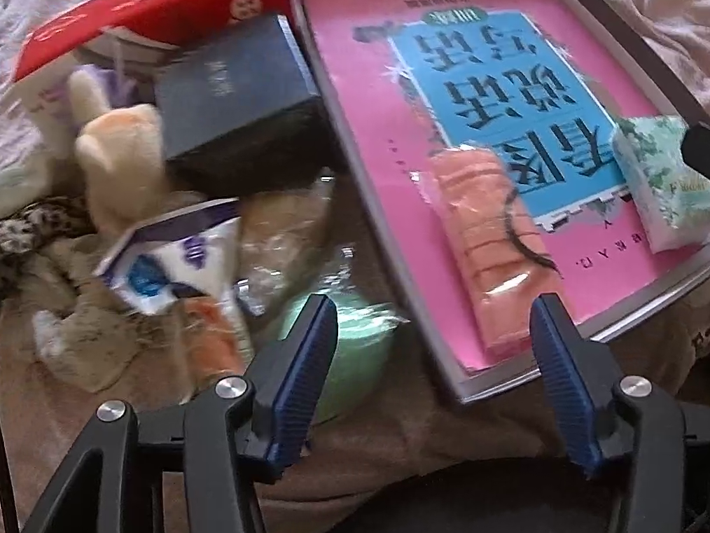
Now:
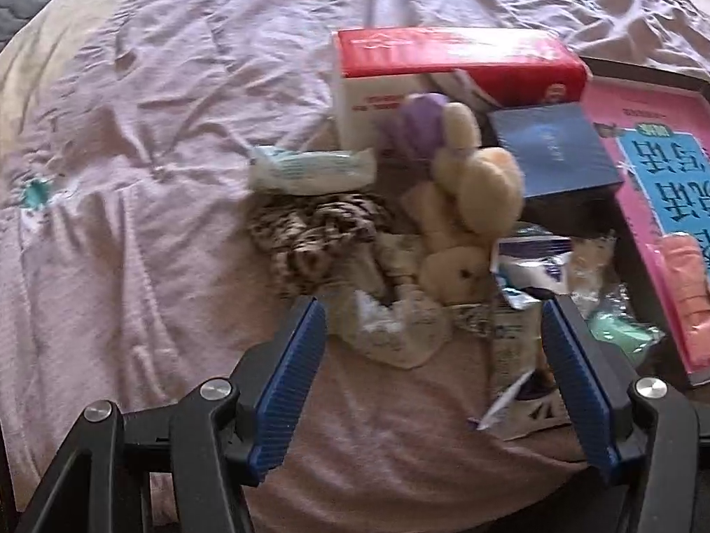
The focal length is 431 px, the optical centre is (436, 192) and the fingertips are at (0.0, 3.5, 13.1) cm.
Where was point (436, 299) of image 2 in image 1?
[108, 307]
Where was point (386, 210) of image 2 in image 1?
[69, 212]
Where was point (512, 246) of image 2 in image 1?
[151, 230]
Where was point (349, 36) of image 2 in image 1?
[36, 32]
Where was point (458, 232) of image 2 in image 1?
[119, 221]
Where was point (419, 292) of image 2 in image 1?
[85, 303]
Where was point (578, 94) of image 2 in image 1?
[282, 1]
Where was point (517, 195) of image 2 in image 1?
[133, 163]
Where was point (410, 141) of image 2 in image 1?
[73, 128]
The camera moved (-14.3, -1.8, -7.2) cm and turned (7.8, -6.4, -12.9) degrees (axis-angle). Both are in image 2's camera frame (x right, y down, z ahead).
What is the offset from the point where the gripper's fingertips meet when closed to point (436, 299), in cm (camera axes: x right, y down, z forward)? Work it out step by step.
In image 1: (108, 307)
Lens distortion: too large to triangulate
Depth ≈ 23.1 cm
Right of the camera = (x - centre x) × depth / focal length = (436 - 436) × 23.1 / 431 = 0.0 cm
Down from the camera = (y - centre y) × depth / focal length = (299 - 192) × 23.1 / 431 = 5.7 cm
Offset = (right, down, depth) - fingertips = (0.0, 5.7, 23.1) - (0.0, 3.5, 13.1) = (0.0, 2.2, 10.0) cm
Between the fingers? no
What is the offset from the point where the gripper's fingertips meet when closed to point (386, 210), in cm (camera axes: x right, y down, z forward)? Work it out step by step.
In image 1: (69, 212)
Lens distortion: too large to triangulate
Depth ≈ 25.8 cm
Right of the camera = (x - centre x) × depth / focal length = (386 - 436) × 25.8 / 431 = -3.0 cm
Down from the camera = (y - centre y) × depth / focal length = (210 - 192) × 25.8 / 431 = 1.1 cm
Offset = (right, down, depth) - fingertips = (-3.0, 1.1, 25.8) - (0.0, 3.5, 13.1) = (-3.0, -2.4, 12.7) cm
Between the fingers? no
